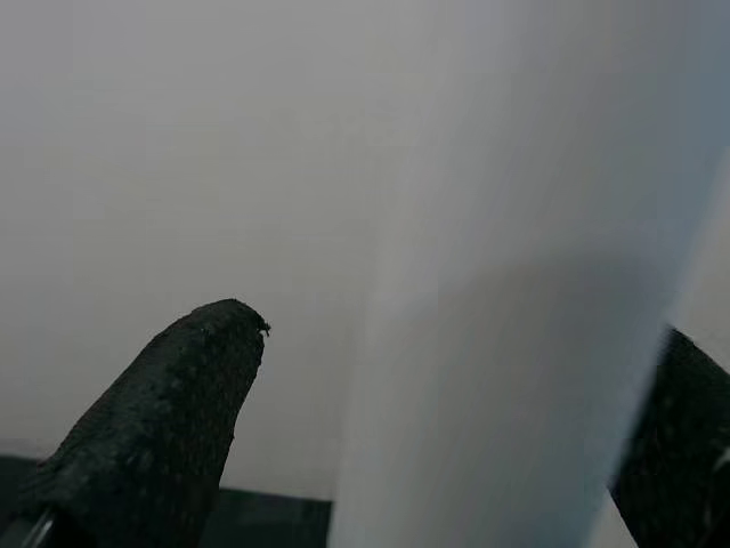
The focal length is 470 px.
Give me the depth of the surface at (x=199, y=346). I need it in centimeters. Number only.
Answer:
7.3
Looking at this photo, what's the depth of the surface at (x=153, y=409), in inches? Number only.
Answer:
2.4
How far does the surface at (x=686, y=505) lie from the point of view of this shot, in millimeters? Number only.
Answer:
66
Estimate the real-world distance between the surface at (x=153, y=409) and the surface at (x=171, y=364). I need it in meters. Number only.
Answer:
0.008
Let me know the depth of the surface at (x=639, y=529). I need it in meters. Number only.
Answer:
0.073
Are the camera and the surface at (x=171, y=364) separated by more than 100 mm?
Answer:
no
